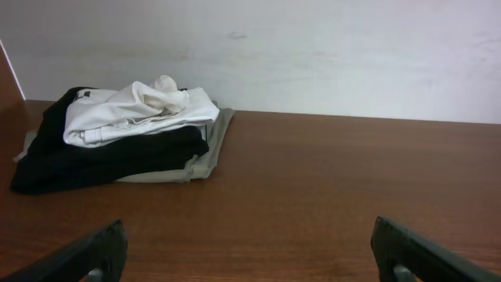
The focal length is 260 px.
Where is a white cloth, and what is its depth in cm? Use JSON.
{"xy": [110, 114], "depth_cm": 34.8}
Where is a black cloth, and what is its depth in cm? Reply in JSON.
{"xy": [59, 167], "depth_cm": 33.8}
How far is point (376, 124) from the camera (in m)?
0.586
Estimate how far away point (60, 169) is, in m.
0.339
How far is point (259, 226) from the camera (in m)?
0.314
